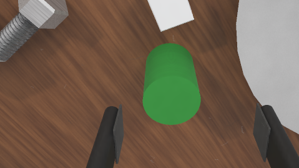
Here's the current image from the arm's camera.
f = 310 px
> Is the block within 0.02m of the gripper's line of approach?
No.
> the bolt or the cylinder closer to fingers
cylinder
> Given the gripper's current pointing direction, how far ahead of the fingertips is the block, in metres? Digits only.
0.063
